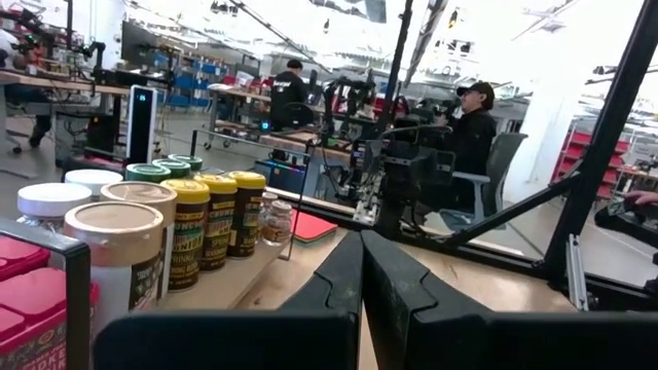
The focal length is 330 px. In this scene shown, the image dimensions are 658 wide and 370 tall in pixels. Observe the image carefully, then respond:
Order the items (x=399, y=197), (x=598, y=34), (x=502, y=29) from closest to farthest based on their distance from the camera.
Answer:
(x=399, y=197) < (x=598, y=34) < (x=502, y=29)

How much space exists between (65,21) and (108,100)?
83.3cm

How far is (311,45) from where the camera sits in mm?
4328

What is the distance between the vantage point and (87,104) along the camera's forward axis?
3234 millimetres

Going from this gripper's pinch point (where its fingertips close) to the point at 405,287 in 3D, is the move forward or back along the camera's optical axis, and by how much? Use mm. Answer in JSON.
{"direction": "back", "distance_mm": 42}

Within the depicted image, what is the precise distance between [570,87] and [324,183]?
3.192 meters

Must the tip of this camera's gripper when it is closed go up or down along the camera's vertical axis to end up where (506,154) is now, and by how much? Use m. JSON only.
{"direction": "up", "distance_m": 0.240}

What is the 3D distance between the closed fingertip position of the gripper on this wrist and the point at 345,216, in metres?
0.718

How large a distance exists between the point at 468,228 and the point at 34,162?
358.5cm

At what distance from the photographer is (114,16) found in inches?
145.17

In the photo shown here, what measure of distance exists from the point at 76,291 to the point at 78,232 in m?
0.080

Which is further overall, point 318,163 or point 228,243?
point 318,163

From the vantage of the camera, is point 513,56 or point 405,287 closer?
point 405,287

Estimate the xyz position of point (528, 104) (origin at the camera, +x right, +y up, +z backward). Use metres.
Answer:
(2.412, 1.019, -4.029)

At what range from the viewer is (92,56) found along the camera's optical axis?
3158mm

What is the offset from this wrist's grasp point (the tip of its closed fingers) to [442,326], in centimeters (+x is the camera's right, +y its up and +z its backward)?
(0.7, -0.2, 5.9)

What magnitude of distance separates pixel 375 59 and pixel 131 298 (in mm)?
4430

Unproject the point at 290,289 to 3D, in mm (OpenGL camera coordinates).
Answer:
(-58, -145, -474)

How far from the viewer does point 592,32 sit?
11.764ft

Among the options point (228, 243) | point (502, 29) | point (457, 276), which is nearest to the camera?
point (228, 243)

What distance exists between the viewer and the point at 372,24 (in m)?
4.146

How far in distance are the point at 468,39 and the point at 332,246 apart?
436.8 cm

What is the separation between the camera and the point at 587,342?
0.114 feet

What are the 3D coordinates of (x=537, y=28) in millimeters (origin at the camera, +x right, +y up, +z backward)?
(2428, 1882, -3883)

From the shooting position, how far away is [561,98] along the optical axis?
375.3cm

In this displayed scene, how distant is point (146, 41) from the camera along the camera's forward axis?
3842 mm

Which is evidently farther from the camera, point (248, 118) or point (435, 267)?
point (248, 118)
